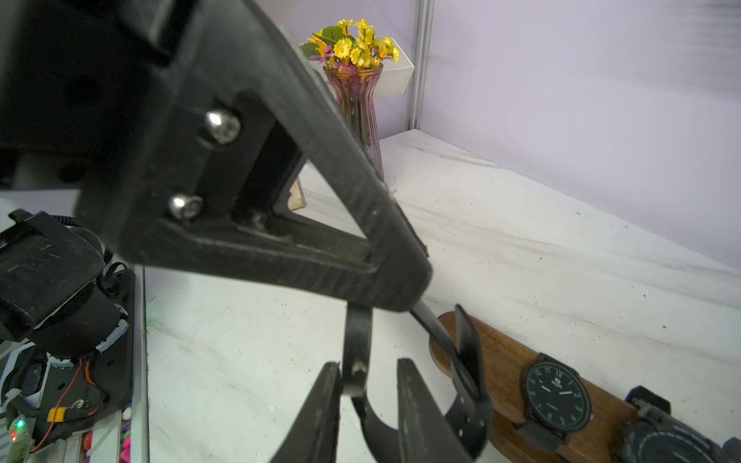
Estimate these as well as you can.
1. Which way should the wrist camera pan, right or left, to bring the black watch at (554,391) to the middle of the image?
right
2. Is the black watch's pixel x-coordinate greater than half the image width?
yes
